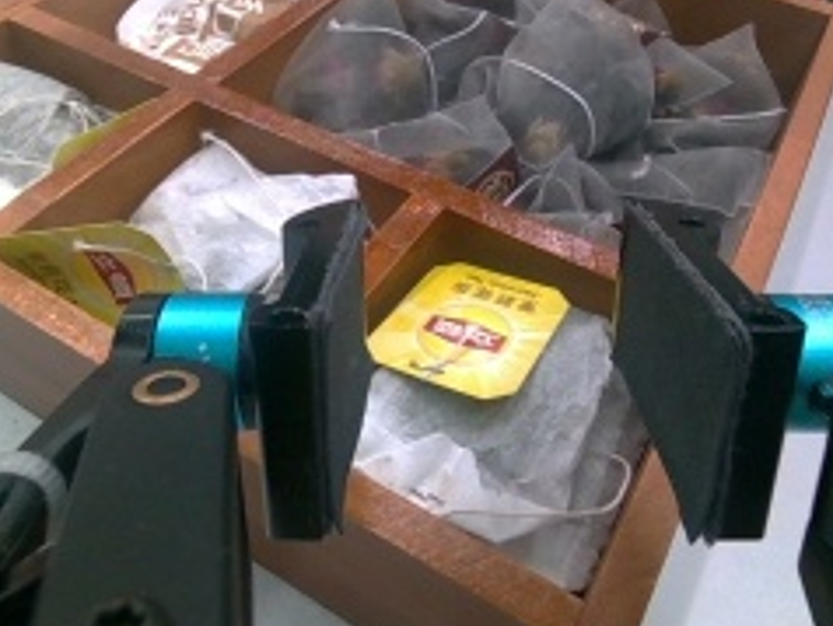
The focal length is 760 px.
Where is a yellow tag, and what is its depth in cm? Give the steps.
Location: (467, 333)
Edges: (399, 305), (542, 352)
Span in the image = sqrt((542 - 399)^2 + (352 - 305)^2) = 151 px
Physical span ≈ 2.7 cm
Depth = focal length * physical span / span in the image = 760 * 2.7 / 151 = 13.6 cm
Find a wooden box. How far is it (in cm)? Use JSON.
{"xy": [407, 578], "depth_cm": 11.1}
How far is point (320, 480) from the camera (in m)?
0.081
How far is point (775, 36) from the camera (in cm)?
22.0
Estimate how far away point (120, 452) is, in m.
0.062
